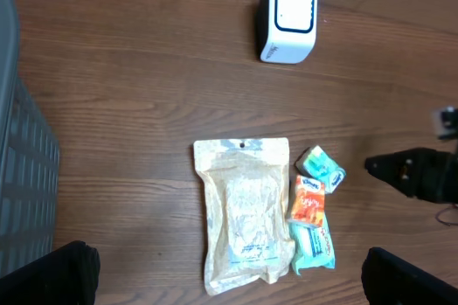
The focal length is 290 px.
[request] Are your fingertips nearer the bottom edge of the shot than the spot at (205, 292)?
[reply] no
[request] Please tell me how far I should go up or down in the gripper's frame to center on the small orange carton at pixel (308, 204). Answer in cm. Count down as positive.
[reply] 18.6
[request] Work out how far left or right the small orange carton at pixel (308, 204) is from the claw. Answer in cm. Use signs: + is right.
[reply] 12.6
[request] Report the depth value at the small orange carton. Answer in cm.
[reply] 44.1
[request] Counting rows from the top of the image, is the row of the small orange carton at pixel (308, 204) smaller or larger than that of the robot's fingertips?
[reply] smaller
